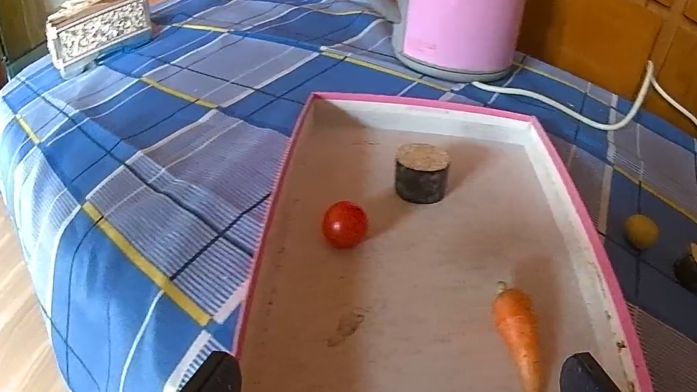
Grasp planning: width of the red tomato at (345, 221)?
1.0 inches
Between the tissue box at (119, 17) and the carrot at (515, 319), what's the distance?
24.3 inches
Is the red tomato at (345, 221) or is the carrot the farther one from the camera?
The red tomato
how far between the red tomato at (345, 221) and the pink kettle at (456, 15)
10.3 inches
